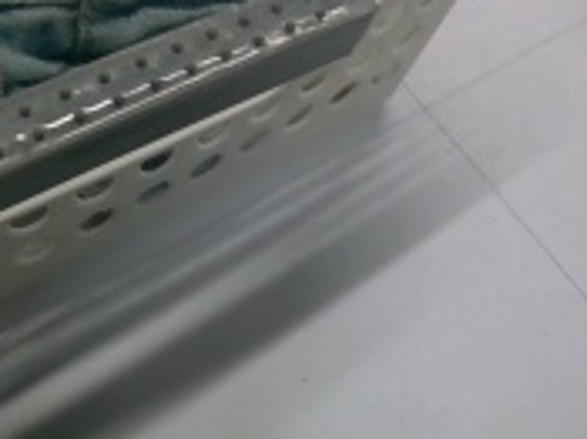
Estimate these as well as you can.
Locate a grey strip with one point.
(135, 82)
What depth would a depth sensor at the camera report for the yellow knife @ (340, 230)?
Not in view
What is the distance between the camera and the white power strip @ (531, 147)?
White power strip not visible
